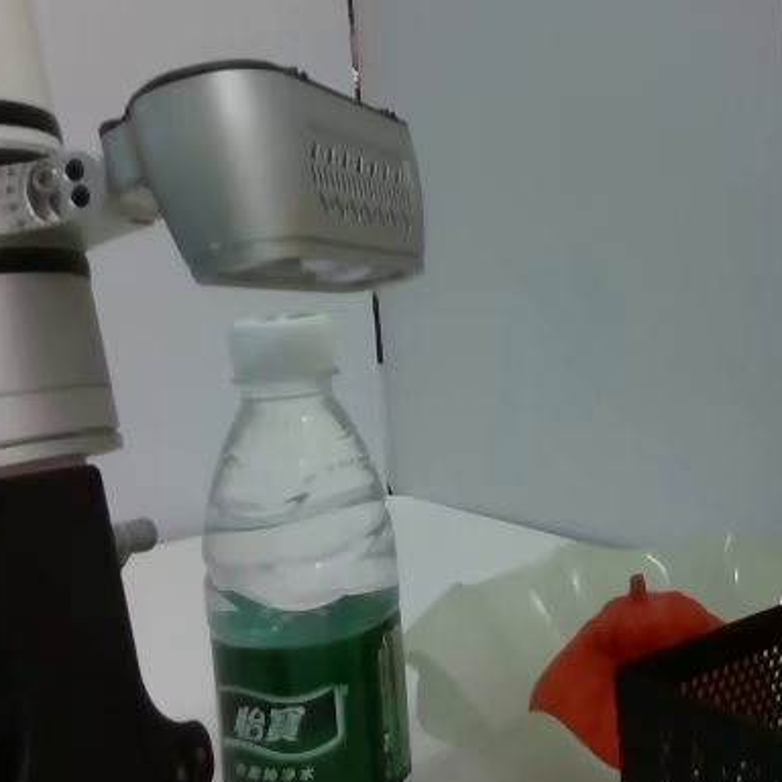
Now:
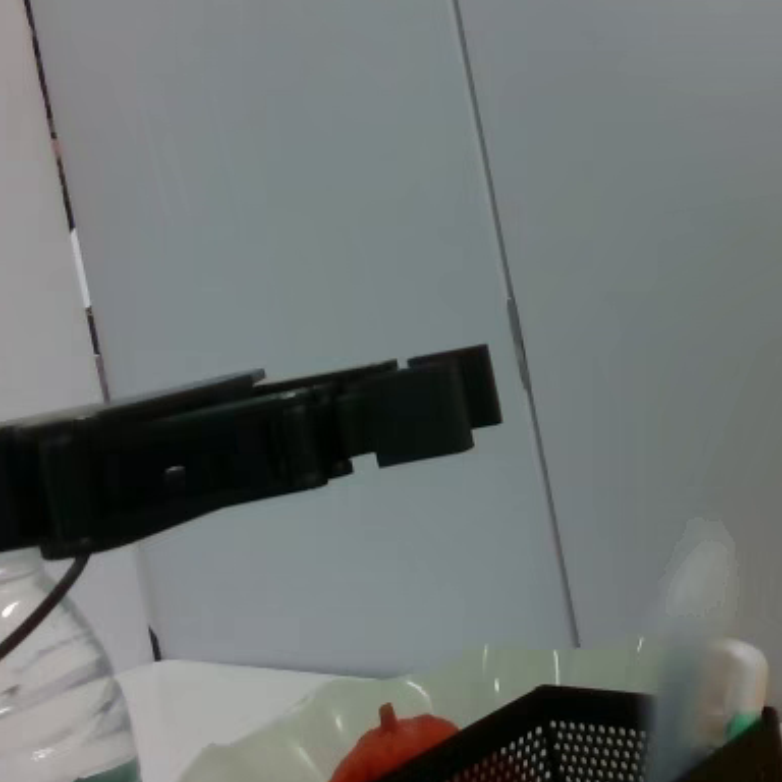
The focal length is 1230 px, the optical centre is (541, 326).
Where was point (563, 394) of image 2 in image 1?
out of view
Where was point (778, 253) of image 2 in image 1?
out of view
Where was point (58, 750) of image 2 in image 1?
[331, 564]
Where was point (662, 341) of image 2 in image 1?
out of view
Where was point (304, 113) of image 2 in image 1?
out of view
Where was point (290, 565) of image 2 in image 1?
[528, 422]
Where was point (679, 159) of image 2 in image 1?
out of view
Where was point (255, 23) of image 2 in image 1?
out of view
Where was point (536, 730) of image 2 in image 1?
out of view
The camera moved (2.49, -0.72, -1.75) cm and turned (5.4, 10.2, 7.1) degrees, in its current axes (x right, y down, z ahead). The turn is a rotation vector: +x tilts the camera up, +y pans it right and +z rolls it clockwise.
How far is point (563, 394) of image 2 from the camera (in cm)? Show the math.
Same point in image 1: out of view, so can't triangulate
Depth by eye ≈ 63.1 cm
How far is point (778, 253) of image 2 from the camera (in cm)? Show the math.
Same point in image 1: out of view, so can't triangulate
Depth by eye ≈ 54.0 cm
